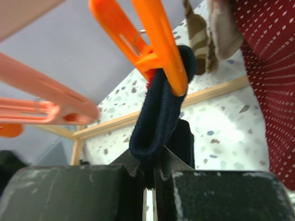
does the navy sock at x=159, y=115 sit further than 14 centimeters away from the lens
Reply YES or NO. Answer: NO
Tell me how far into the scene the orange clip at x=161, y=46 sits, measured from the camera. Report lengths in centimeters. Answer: The orange clip at x=161, y=46 sits 8.1 centimeters from the camera.
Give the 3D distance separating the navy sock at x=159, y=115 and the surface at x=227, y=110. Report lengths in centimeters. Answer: The surface at x=227, y=110 lies at a distance from the navy sock at x=159, y=115 of about 36.6 centimeters.
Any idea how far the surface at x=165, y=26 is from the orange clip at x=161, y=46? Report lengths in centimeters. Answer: Between the surface at x=165, y=26 and the orange clip at x=161, y=46, the distance is 0.8 centimeters.
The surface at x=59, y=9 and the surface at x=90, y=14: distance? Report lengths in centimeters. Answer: distance from the surface at x=59, y=9 to the surface at x=90, y=14 is roughly 7.5 centimeters
